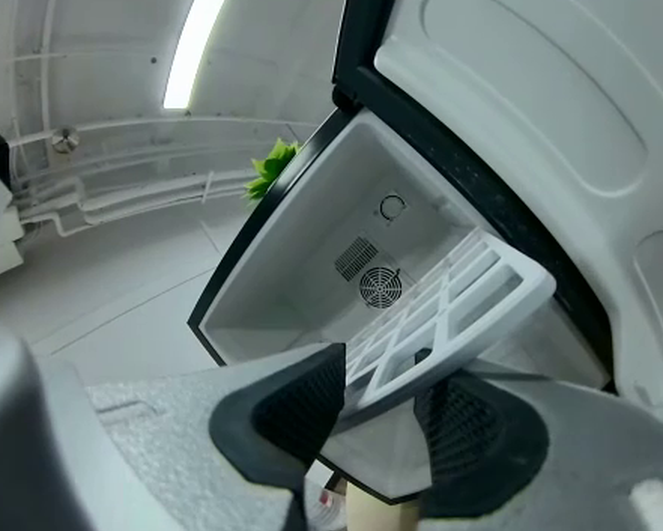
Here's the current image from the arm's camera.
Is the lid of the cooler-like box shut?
No, it's open.

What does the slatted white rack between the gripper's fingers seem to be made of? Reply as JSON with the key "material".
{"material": "plastic"}

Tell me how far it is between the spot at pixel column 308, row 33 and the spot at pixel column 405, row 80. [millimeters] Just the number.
3369

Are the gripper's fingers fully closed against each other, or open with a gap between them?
Open, with a gap

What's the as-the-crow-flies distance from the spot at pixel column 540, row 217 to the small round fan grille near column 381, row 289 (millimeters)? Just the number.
347

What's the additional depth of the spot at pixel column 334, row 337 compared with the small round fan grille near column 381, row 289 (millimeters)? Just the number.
67

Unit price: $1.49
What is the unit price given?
The unit price is $1.49.

